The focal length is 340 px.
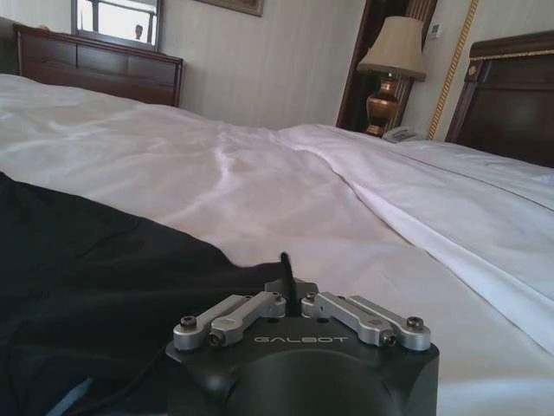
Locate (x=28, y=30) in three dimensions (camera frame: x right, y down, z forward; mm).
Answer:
(-1682, -1243, 2310)

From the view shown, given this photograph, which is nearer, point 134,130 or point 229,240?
point 229,240

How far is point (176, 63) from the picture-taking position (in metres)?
2.564

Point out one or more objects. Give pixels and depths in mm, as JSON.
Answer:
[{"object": "black cloth", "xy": [96, 286], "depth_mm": 211}]

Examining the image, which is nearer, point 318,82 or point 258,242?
point 258,242

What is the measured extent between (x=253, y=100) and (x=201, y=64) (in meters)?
0.558

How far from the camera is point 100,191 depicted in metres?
0.367

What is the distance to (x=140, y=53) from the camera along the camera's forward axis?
2492mm

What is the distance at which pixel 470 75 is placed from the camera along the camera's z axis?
167.5 cm

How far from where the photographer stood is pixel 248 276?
0.255m

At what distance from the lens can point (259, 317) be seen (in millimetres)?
142

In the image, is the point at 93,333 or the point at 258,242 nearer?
the point at 93,333

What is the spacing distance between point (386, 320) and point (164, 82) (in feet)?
9.235

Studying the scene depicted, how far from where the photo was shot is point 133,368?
6.23 inches

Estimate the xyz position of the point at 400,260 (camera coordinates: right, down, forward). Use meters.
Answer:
(0.121, 0.047, 0.319)

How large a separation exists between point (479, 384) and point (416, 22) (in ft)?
7.352

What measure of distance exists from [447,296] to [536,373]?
7.7cm

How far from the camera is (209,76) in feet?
10.057
